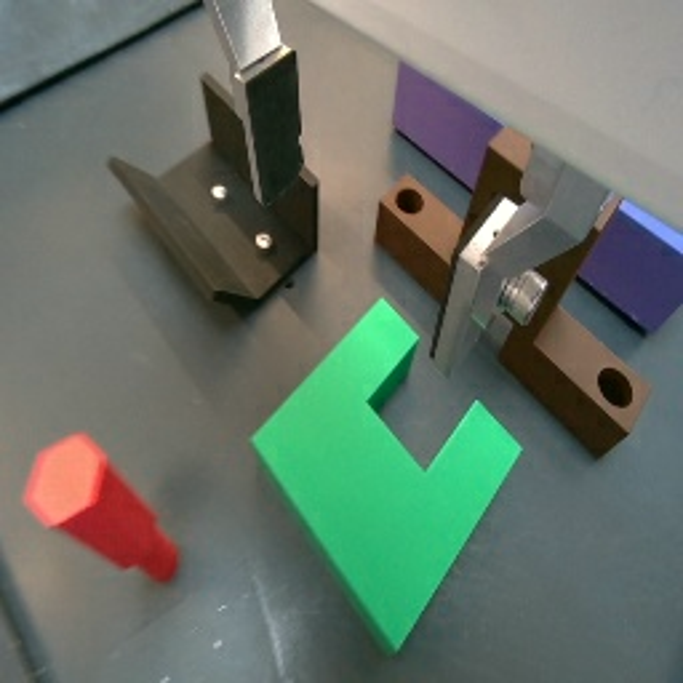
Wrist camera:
Q: Is the spot at pixel (449, 417) set back farther from the camera than the spot at pixel (249, 542)? Return a boolean.
A: true
Q: As seen in the photo, which lies farther from the camera: the spot at pixel (182, 257) or the spot at pixel (220, 132)?
A: spot at pixel (220, 132)
Q: I'd like to know which is nearer the camera: the spot at pixel (193, 249) or the spot at pixel (129, 209).
A: spot at pixel (193, 249)
